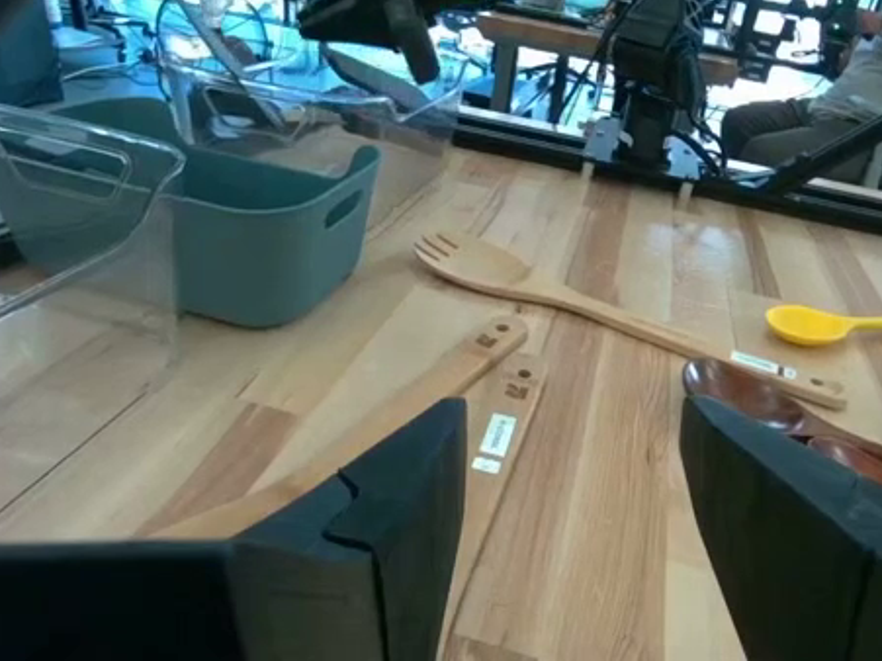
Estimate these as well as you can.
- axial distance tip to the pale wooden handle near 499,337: 26 cm
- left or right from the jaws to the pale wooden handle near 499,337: left
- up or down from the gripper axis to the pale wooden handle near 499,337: down
